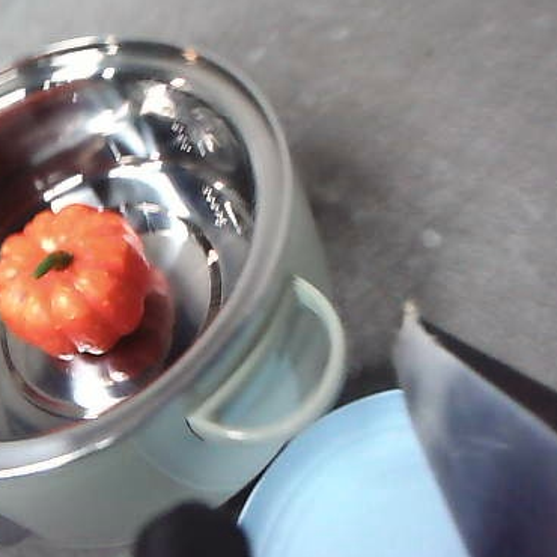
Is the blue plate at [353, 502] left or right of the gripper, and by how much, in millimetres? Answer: 82 mm to the right.
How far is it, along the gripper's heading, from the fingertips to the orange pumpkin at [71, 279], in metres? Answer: 0.175 m.
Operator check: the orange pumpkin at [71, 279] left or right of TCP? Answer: From what I can see, left.
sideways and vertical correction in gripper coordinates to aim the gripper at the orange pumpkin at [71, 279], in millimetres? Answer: Shift 53 mm to the left and 82 mm down.
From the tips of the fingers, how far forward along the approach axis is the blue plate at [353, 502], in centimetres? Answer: The blue plate at [353, 502]: 13.7 cm.
